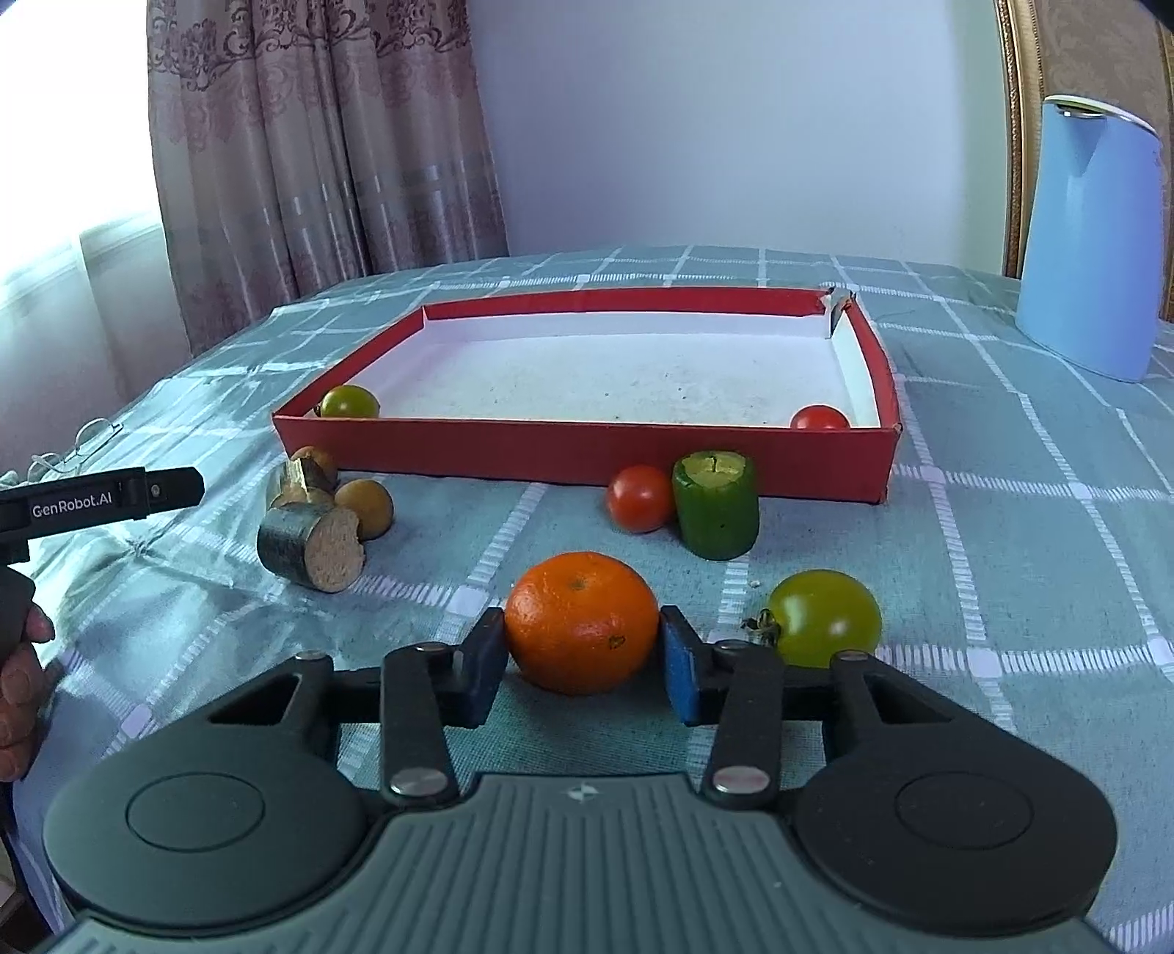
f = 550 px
Question: What width must the gripper clear to close on the orange?
Answer: about 1.5 inches

Question: When you look at this picture and think about how far things are from the camera, which would you say is nearer, the orange or the dark cut cylinder?
Answer: the orange

Question: How far apart are the dark cut cylinder near column 312, row 547 and the shallow red box near column 587, row 448 in real space, point to point?
Answer: about 4.5 inches

Question: which of the shallow red box and the green tomato does the camera see from farther away
Answer: the green tomato

